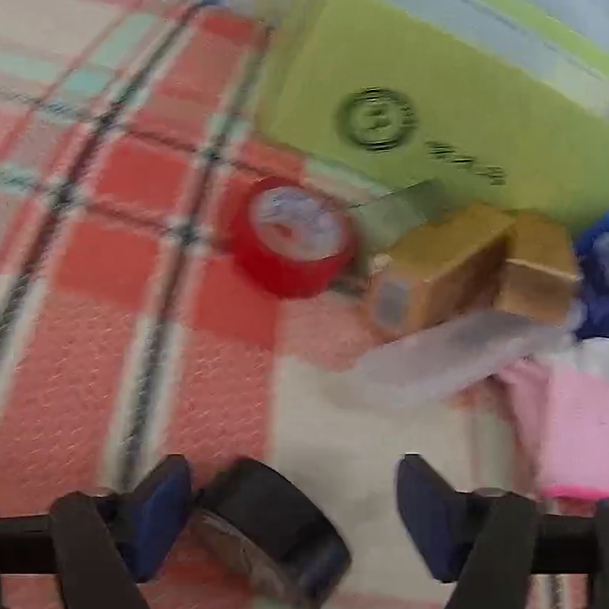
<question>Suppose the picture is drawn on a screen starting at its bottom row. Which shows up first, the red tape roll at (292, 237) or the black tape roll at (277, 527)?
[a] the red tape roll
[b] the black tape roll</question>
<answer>[b] the black tape roll</answer>
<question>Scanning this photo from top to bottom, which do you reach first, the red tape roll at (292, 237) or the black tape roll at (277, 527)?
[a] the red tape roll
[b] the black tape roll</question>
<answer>[a] the red tape roll</answer>
